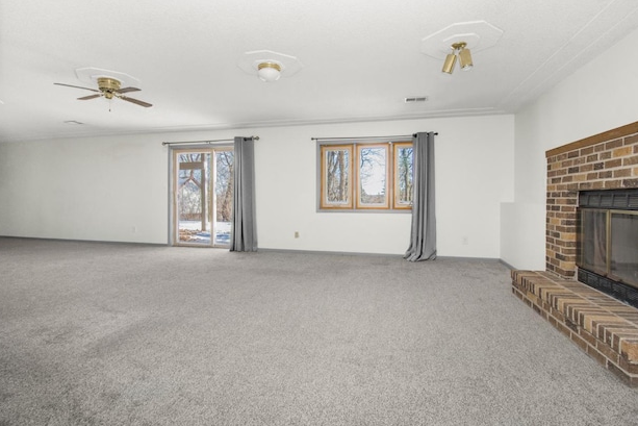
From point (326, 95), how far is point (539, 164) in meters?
2.76

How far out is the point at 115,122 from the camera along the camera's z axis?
5417 millimetres

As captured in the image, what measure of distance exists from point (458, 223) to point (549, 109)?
193 centimetres

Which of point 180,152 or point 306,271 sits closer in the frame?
point 306,271

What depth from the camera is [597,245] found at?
265 centimetres

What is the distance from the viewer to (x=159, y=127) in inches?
226

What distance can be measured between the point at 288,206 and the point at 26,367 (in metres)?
4.07

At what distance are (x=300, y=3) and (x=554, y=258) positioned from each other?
3.28 m

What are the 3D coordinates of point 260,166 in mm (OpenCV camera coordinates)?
(-1060, -852, 5610)

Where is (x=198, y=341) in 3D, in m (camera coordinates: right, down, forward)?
(-0.80, 0.84, 2.04)

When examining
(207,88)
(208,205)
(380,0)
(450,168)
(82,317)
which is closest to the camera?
(380,0)

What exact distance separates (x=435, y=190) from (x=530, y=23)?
110 inches

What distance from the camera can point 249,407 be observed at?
1385mm

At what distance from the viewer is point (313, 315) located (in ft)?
8.24

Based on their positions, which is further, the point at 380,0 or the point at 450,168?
the point at 450,168

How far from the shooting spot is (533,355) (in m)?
1.84

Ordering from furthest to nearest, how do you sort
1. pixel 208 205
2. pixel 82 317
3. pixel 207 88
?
pixel 208 205, pixel 207 88, pixel 82 317

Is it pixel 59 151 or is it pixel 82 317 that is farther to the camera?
pixel 59 151

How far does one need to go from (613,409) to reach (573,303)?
91 centimetres

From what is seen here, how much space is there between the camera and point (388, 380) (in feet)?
5.21

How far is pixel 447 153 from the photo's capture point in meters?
4.84

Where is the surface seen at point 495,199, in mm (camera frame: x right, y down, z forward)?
(2703, -207, 4718)

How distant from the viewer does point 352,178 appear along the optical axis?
17.4 ft
